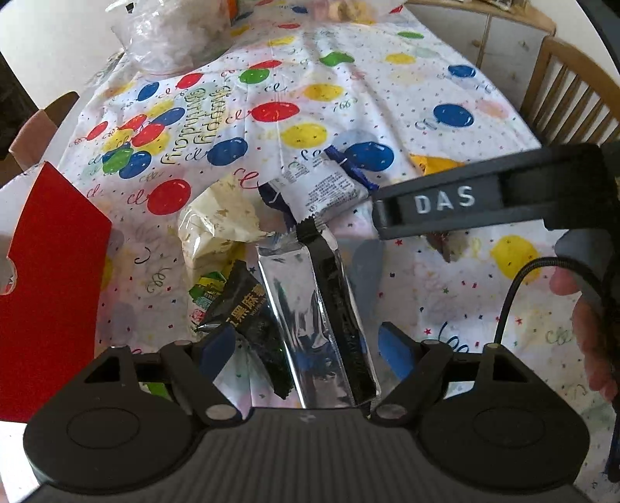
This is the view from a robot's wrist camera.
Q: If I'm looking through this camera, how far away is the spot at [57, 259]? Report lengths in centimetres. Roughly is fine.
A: 17 cm.
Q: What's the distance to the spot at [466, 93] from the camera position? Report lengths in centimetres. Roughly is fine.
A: 28 cm.
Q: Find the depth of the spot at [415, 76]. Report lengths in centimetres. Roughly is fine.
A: 30 cm.
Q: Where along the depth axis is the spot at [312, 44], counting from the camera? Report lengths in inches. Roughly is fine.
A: 14 in.
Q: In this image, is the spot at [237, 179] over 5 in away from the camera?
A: Yep.
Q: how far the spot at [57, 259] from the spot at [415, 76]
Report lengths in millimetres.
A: 440 mm.
